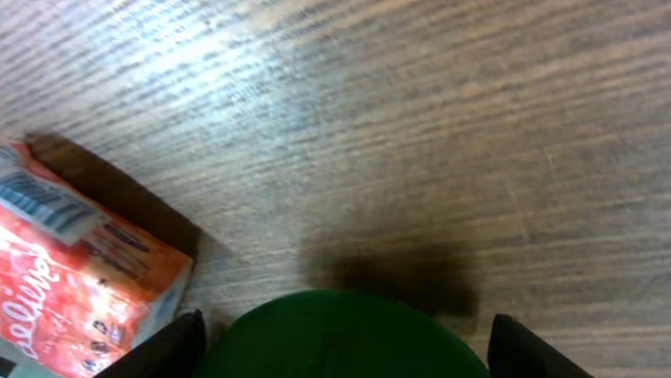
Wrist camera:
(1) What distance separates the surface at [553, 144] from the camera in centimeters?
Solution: About 8.2 cm
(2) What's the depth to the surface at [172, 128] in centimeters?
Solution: About 11.3 cm
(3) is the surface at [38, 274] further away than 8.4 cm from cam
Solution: Yes
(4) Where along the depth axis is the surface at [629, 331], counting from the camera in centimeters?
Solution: About 9.2 cm
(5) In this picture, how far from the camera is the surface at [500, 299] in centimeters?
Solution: About 10.0 cm
